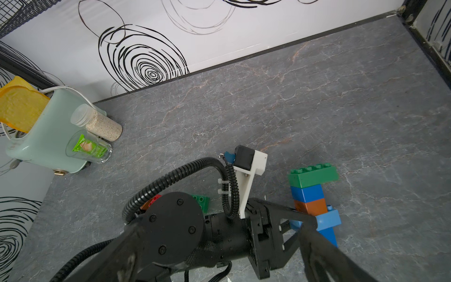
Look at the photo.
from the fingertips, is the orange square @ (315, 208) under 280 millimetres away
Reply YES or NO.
YES

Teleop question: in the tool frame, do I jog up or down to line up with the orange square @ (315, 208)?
down

